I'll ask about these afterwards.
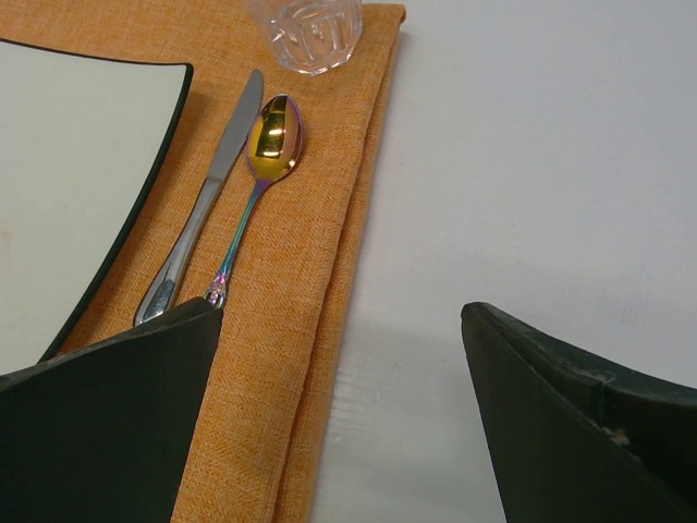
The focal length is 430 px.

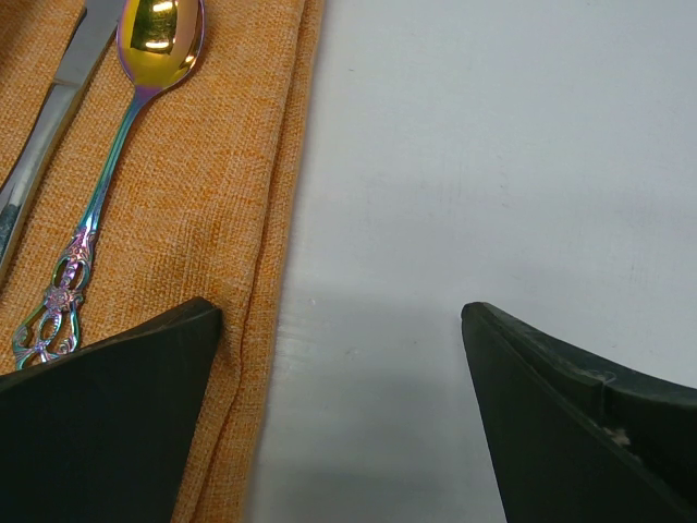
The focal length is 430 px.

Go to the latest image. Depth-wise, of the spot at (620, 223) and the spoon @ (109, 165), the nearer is the spoon @ (109, 165).
